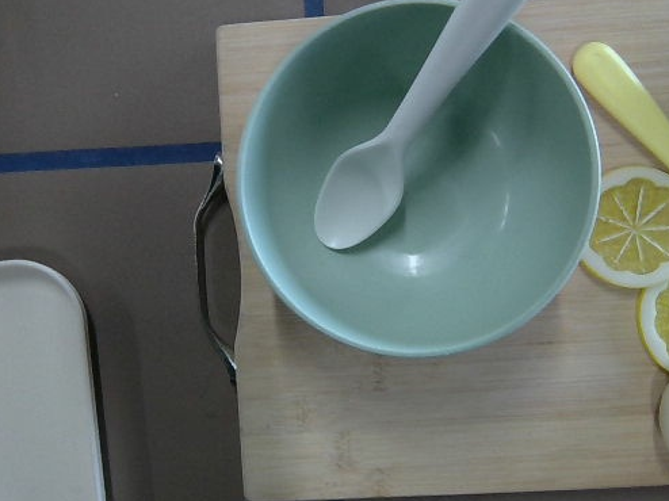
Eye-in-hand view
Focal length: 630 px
The distance separating the surface at (266, 333) and the surface at (220, 156) is roughly 9.3 centimetres.
From the viewpoint, the surface at (266, 333) is farther than the surface at (358, 31) by approximately 6.2 centimetres.
The distance separating the surface at (638, 420) and the surface at (358, 31) is roughly 22.7 centimetres.
Going straight from the surface at (408, 305) to the surface at (601, 451) covers 13.0 centimetres.
The surface at (638, 420) appears at a camera distance of 30.4 centimetres.
The camera is separated from the surface at (29, 340) by 33.4 centimetres.
